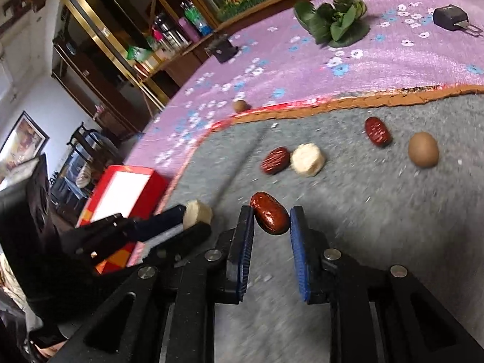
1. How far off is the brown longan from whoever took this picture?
0.12 m
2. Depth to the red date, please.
0.12 m
